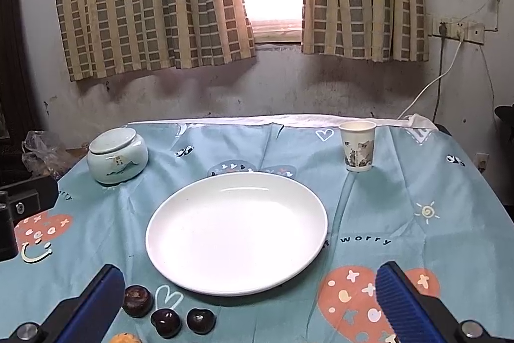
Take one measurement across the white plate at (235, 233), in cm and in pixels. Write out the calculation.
Real span: about 25.3 cm
Opposite edges: (145, 244), (328, 224)
Span in the image = sqrt((328 - 145)^2 + (244 - 224)^2) = 184 px
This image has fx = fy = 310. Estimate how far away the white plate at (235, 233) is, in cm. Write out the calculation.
Distance from the camera = focal length * real span / span in the image = 310 * 25.3 / 184 = 42.6 cm
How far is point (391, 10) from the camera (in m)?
0.820
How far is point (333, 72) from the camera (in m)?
1.119
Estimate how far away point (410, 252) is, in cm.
36.4
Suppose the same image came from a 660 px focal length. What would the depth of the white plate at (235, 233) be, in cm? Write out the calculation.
Distance from the camera = focal length * real span / span in the image = 660 * 25.3 / 184 = 90.8 cm
